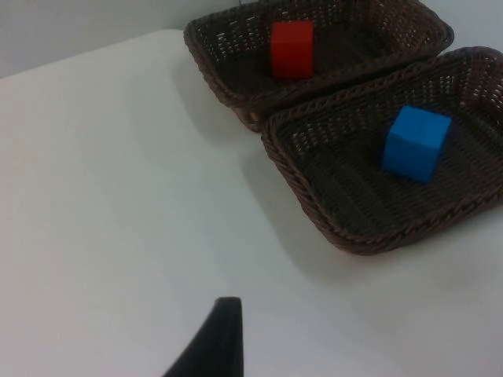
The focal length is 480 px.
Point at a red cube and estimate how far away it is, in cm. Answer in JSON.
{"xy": [293, 49], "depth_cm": 57.8}
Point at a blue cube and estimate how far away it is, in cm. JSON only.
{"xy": [416, 144], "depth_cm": 46.6}
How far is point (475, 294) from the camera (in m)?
0.426
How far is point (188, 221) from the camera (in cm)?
50.1
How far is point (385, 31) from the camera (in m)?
0.652
